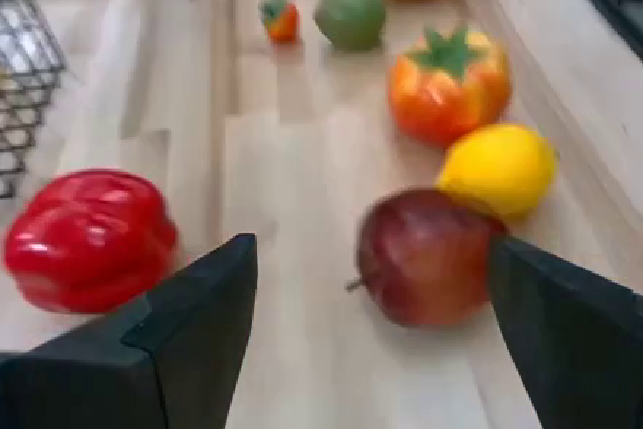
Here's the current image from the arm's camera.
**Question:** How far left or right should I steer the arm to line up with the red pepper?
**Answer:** Left 132 millimeters

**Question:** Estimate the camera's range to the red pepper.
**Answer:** 239 millimeters

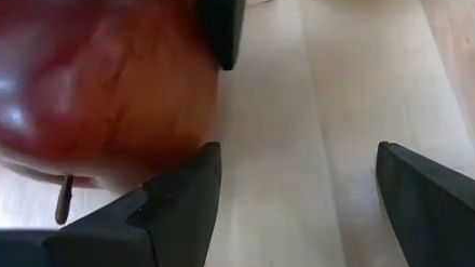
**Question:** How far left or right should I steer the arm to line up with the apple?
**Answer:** Left 53 millimeters

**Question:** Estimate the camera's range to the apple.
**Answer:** 80 millimeters

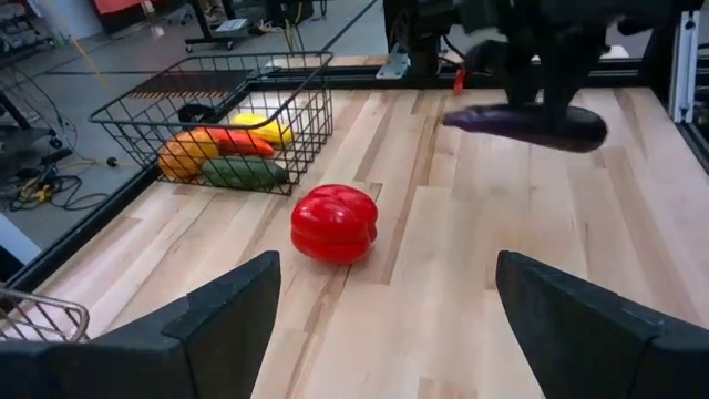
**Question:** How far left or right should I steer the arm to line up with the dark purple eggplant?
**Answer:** Right 154 millimeters

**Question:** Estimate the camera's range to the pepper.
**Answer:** 341 millimeters

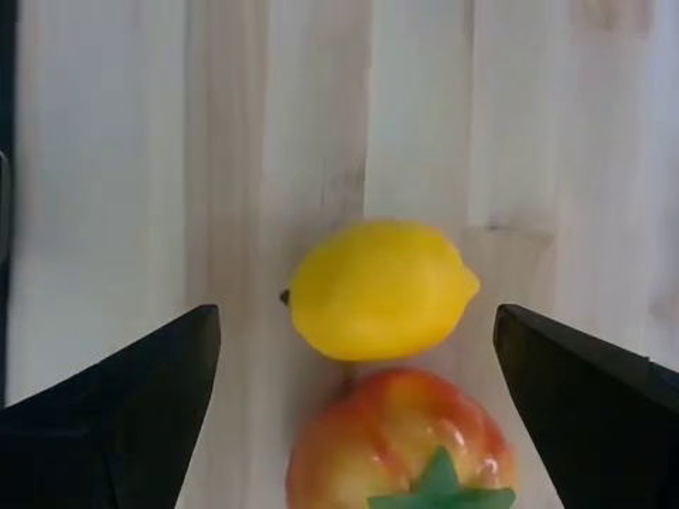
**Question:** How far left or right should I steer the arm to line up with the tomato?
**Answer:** Right 14 millimeters

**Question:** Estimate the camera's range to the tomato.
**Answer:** 143 millimeters

